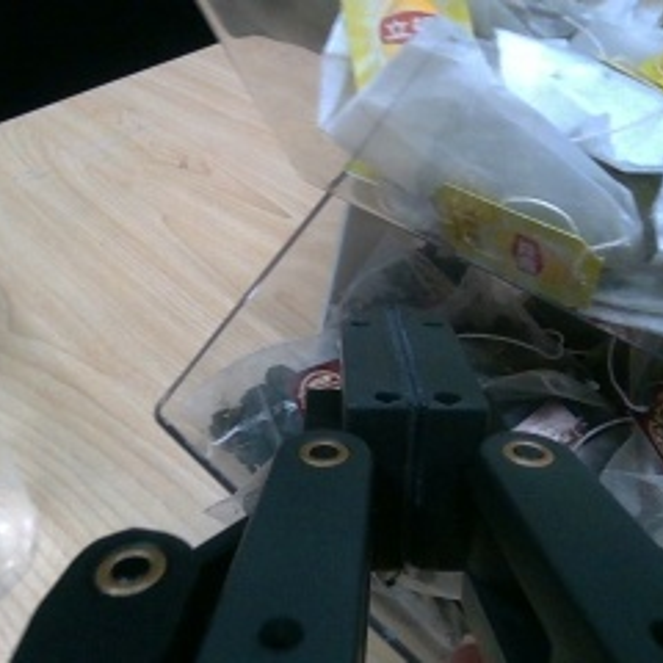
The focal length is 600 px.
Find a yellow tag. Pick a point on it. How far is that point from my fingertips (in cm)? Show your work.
Where the fingertips would meet: at (378, 366), depth ~ 11.2 cm
Yellow tag: at (504, 241), depth ~ 11.3 cm
Ahead = object depth - fingertip depth = 11.3 - 11.2 = 0.1 cm
Right of the fingertips ~ 2.4 cm
Down from the fingertips ~ -2.3 cm
Distance = sqrt(ahead**2 + right**2 + down**2) = sqrt(0.1**2 + 2.4**2 + (-2.3)**2) = 3.3 cm
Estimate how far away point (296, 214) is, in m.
0.366
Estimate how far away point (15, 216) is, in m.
0.356
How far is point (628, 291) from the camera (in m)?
0.104
